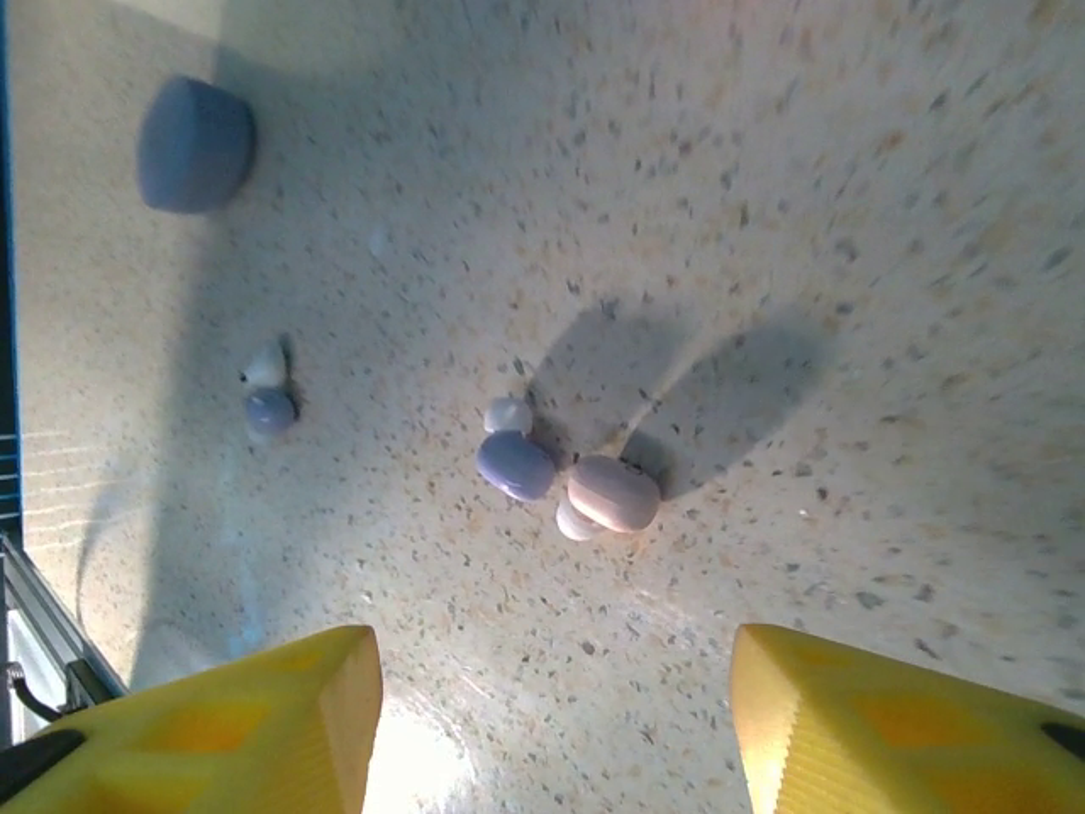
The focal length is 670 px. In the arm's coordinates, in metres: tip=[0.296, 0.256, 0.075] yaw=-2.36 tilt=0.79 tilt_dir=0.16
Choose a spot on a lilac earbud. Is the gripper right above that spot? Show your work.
Lilac earbud: pixel (512, 463)
Going straight down, the gripper lands at: (738, 569)
Gap right in the image ≈ -0.052 m
Gap up in the image ≈ 0.020 m
Image right, in the arm's axes = (cos(yaw), sin(yaw)) = (cos(-2.36), sin(-2.36)) = (-0.710, -0.704)
Image up, in the arm's axes = (-sin(yaw), cos(yaw)) = (0.704, -0.710)
Move = gap right × image right + gap up × image up = -0.052 × (-0.710, -0.704) + 0.020 × (0.704, -0.710) = (0.051, 0.022) m
New position = tip + move = (0.296, 0.256) + (0.051, 0.022) = (0.347, 0.278) m
Distance to move = √(0.051² + 0.022²) = 0.056 m
Lined up (within 0.02 m)? 0.056 ≥ 0.02, so no
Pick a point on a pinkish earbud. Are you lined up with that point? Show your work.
Pinkish earbud: pixel (611, 492)
Going straight down, the gripper lands at: (738, 569)
Gap right in the image ≈ -0.023 m
Gap up in the image ≈ 0.015 m
Image right, in the arm's axes = (cos(yaw), sin(yaw)) = (cos(-2.36), sin(-2.36)) = (-0.710, -0.704)
Image up, in the arm's axes = (-sin(yaw), cos(yaw)) = (0.704, -0.710)
Move = gap right × image right + gap up × image up = -0.023 × (-0.710, -0.704) + 0.015 × (0.704, -0.710) = (0.027, 0.006) m
New position = tip + move = (0.296, 0.256) + (0.027, 0.006) = (0.323, 0.262) m
Distance to move = √(0.027² + 0.006²) = 0.028 m
Lined up (within 0.02 m)? 0.028 ≥ 0.02, so no
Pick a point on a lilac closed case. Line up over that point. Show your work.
Lilac closed case: pixel (195, 143)
Going straight down, the gripper lands at: (738, 569)
Gap right in the image ≈ -0.194 m
Gap up in the image ≈ 0.129 m
Image right, in the arm's axes = (cos(yaw), sin(yaw)) = (cos(-2.36), sin(-2.36)) = (-0.710, -0.704)
Image up, in the arm's axes = (-sin(yaw), cos(yaw)) = (0.704, -0.710)
Move = gap right × image right + gap up × image up = -0.194 × (-0.710, -0.704) + 0.129 × (0.704, -0.710) = (0.229, 0.045) m
New position = tip + move = (0.296, 0.256) + (0.229, 0.045) = (0.525, 0.301) m
Distance to move = √(0.229² + 0.045²) = 0.233 m
Lined up before the move (within 0.02 m)? 0.233 ≥ 0.02, so no
